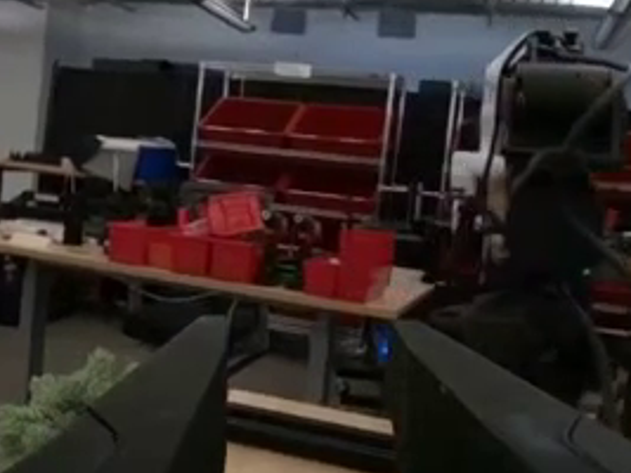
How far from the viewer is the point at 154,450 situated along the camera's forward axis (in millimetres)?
66

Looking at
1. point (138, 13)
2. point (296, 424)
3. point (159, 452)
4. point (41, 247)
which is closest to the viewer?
point (159, 452)

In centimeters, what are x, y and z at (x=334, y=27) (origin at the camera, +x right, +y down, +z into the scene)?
(11.2, -137.1, 502.2)

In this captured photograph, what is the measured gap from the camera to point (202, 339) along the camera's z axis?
9.7 cm

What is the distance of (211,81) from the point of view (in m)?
5.025

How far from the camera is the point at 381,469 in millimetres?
789

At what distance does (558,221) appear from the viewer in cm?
48.8

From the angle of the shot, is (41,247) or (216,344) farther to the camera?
(41,247)

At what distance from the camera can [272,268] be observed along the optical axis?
2.567 metres

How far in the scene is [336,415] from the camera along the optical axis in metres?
0.922

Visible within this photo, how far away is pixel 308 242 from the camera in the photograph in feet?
8.486

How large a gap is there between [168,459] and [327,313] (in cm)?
223.5

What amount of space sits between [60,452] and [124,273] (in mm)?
2625

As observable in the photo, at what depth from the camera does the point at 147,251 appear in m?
2.665

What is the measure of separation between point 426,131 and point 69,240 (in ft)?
6.348

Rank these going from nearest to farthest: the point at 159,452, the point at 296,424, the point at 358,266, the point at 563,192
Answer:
the point at 159,452 → the point at 563,192 → the point at 296,424 → the point at 358,266

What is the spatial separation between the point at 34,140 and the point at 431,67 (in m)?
2.731

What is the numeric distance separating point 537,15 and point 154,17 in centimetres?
249.7

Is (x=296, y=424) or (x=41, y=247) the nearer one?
(x=296, y=424)

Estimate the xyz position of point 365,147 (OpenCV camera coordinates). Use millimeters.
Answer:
(246, -460, 3997)

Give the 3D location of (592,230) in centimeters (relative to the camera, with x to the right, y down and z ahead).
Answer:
(17.0, -0.4, 49.0)

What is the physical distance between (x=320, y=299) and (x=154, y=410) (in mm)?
2236
